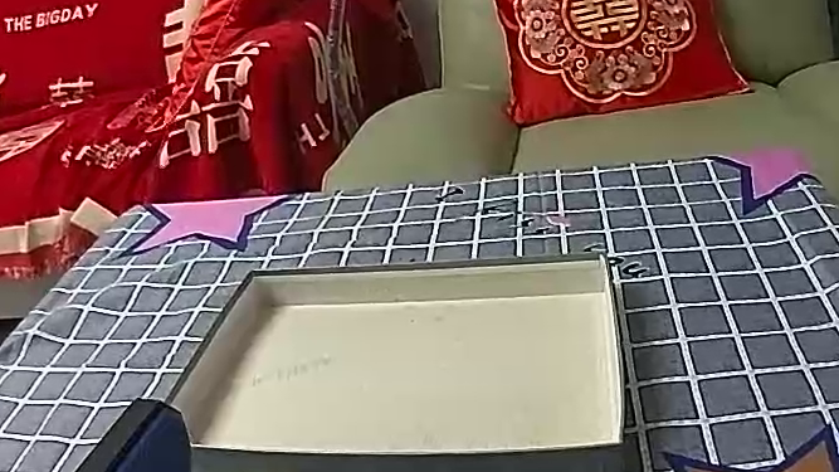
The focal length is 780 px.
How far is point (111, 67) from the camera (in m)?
1.729
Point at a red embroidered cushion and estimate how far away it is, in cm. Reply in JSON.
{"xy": [611, 14], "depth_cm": 130.1}
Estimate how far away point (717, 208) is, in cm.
71.0
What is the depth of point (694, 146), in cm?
110.2
